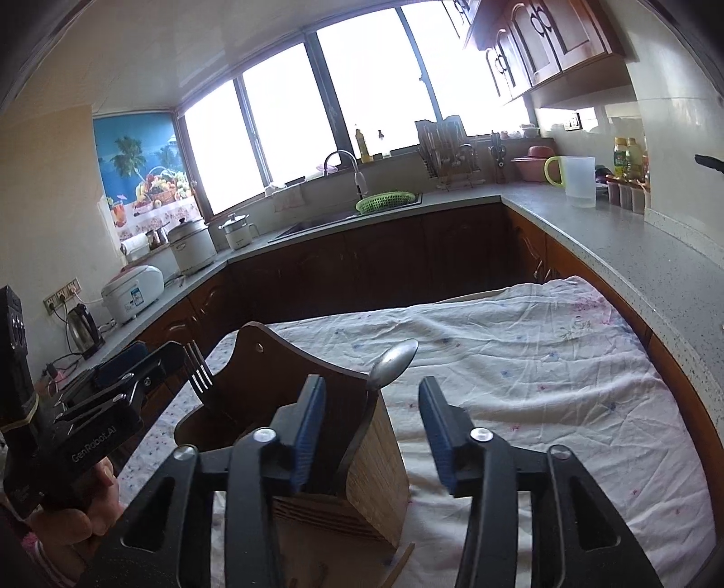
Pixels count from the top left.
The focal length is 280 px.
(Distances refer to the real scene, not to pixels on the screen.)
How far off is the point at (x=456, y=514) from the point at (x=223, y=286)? Roughly 59.2 in.
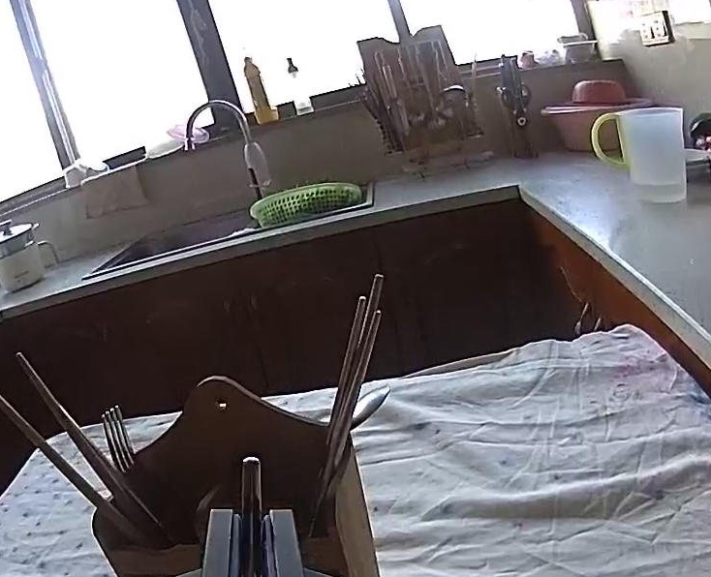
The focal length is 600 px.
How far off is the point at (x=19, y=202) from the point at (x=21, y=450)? Roughly 43.2 in.
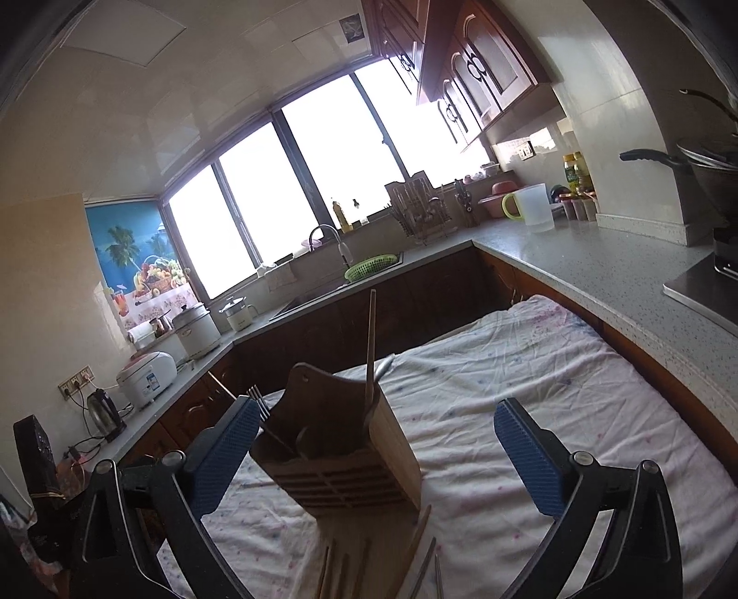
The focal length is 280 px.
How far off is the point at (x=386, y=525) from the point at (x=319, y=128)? Roughly 88.2 in.
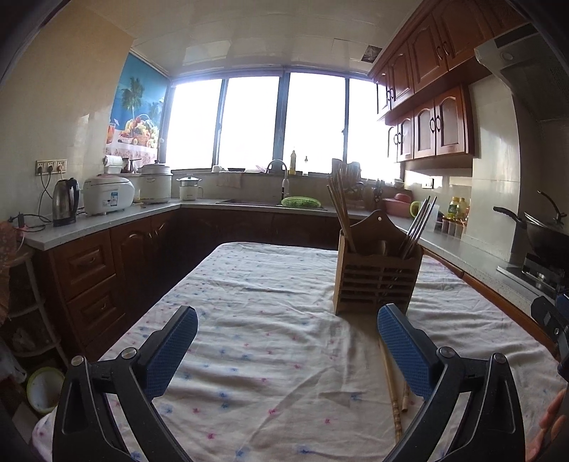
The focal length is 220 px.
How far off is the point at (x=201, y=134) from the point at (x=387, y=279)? Roughly 92.6 in.
